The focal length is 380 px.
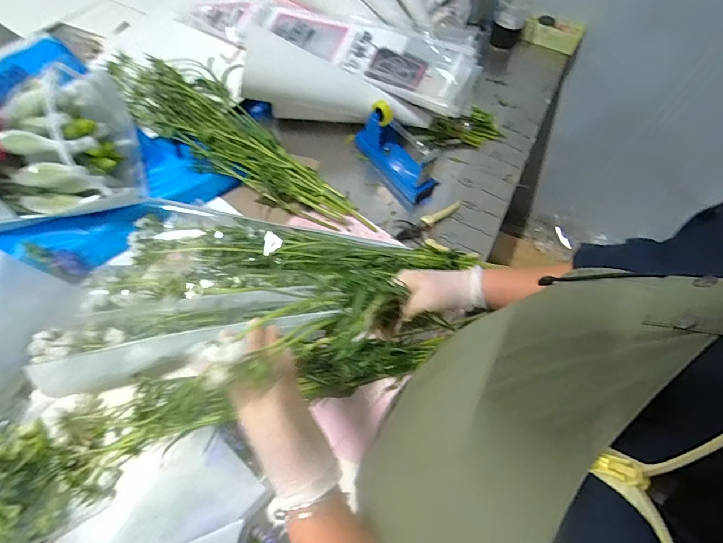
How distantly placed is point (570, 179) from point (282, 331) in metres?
1.044

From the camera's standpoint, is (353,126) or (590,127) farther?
(590,127)

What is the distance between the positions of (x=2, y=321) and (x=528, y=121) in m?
0.979

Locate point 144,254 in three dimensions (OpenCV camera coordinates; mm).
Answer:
(-369, -29, 649)

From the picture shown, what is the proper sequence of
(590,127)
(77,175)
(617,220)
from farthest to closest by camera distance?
(617,220) > (590,127) > (77,175)

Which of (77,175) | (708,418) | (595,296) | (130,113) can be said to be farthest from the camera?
(130,113)

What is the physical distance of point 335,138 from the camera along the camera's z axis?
31.74 inches

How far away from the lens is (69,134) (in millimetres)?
588

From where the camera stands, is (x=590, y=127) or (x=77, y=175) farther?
(x=590, y=127)

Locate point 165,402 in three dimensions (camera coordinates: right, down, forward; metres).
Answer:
(-0.283, 0.189, 0.550)

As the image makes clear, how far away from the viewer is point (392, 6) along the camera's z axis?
78.4cm

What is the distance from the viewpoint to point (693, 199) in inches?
44.37

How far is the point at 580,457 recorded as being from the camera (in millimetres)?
163

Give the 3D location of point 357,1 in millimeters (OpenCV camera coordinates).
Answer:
(-9, -571, 806)

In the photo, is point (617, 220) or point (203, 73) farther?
point (617, 220)

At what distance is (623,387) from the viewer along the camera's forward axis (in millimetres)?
175

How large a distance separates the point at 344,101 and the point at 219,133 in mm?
245

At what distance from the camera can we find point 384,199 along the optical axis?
0.757m

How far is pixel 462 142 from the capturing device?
2.591ft

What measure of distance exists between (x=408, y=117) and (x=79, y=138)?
1.861 ft

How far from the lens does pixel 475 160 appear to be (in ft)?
2.559

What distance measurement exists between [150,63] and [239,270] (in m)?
0.551

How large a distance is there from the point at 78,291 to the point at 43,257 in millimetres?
84
